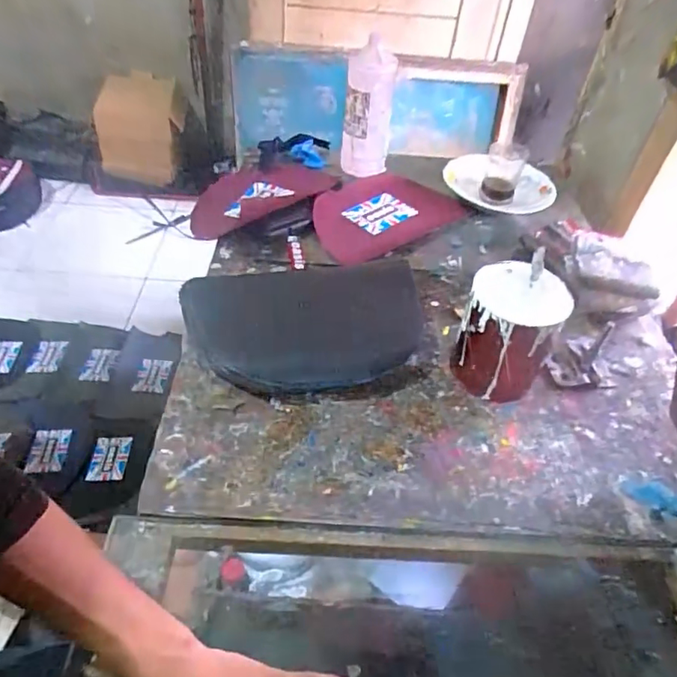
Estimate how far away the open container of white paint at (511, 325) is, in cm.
64.5
